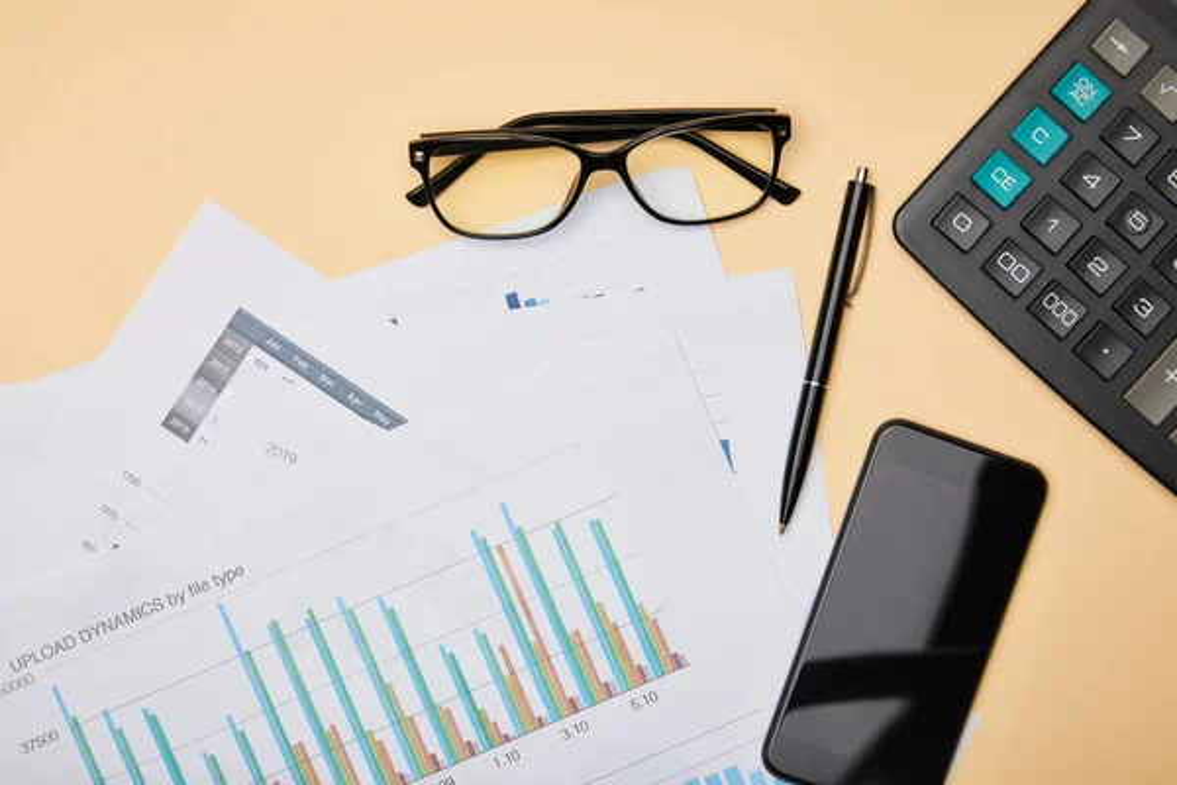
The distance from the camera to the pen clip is 60 cm.
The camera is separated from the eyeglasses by 59 cm.
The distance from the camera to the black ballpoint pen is 59 cm.
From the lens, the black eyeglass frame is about 59 cm away.
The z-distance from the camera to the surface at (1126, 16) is 57 cm.
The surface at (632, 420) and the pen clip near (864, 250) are 11 cm apart.
